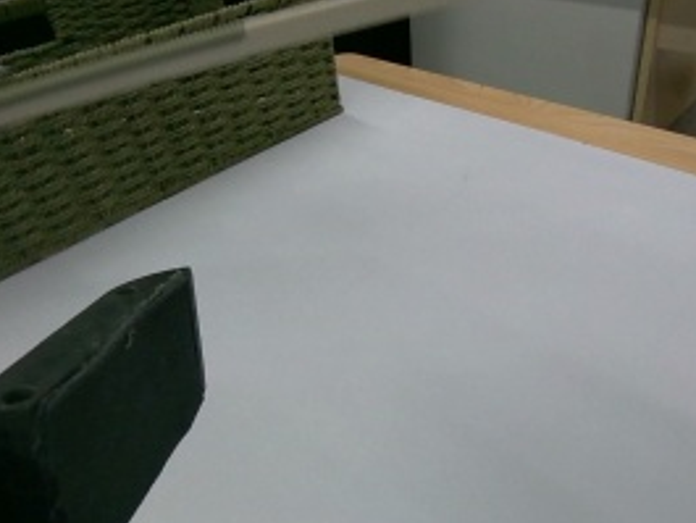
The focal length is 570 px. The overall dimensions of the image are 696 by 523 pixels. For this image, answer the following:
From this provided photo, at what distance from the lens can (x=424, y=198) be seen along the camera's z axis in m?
0.412

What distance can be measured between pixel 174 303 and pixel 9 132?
1.179ft

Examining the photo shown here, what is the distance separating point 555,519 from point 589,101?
4.859 ft

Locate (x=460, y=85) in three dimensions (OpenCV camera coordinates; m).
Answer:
(0.124, -0.192, 0.610)

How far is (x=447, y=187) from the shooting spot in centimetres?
41.8

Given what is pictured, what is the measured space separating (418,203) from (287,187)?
0.108 meters

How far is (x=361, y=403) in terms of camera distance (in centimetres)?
28.0

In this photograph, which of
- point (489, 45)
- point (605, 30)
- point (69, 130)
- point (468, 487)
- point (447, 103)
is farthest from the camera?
point (489, 45)

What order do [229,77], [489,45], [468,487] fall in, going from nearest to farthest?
[468,487] → [229,77] → [489,45]

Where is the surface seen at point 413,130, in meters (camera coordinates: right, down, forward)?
(0.059, -0.116, 0.499)

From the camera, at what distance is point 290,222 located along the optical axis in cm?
41.4

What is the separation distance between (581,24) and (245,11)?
1221mm

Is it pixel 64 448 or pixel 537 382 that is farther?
pixel 537 382

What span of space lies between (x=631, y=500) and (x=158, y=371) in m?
0.211

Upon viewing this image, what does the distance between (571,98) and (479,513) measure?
1504 mm

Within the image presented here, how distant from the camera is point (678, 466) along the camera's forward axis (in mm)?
225

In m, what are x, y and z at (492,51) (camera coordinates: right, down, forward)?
(0.419, -0.608, 1.599)

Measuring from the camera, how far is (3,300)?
0.393m

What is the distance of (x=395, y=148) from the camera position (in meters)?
0.478

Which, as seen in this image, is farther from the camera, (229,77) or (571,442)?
(229,77)

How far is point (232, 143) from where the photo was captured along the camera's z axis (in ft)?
1.591

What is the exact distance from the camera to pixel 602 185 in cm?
39.1

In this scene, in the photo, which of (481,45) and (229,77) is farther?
(481,45)
